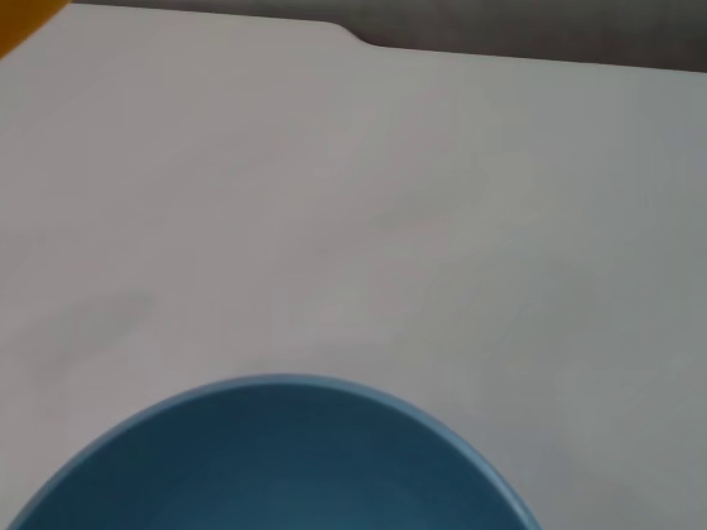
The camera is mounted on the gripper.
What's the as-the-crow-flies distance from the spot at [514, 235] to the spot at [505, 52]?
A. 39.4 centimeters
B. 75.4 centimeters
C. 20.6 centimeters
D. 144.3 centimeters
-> C
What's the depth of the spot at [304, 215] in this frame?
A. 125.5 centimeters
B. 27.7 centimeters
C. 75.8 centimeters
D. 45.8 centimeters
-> D
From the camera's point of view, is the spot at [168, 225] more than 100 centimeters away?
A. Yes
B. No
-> B
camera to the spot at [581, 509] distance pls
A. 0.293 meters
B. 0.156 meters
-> A
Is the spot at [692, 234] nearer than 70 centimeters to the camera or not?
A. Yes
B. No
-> A
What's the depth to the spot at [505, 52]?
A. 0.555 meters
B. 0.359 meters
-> A
